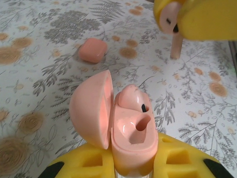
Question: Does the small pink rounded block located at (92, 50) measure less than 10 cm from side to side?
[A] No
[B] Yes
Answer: B

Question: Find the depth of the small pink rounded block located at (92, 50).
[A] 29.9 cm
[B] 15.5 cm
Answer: A

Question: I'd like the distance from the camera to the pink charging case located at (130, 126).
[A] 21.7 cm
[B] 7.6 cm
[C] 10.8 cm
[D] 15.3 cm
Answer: B

